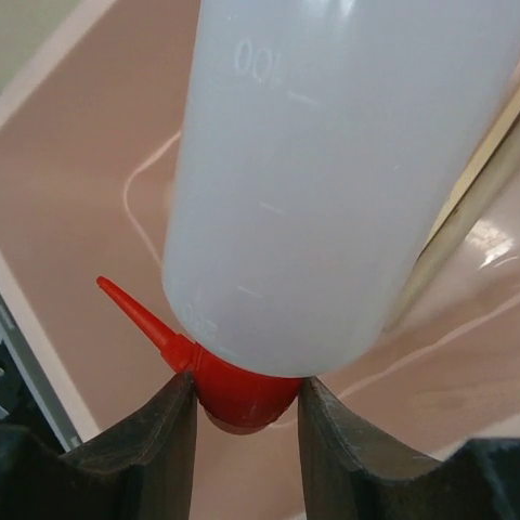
- Would the pink bin at pixel (11,271) mostly fit inside a crop of the image's left half?
= yes
- If this photo were rotated 90 degrees counterclockwise, would the pink bin at pixel (11,271) end up nearer the top or bottom?
= bottom
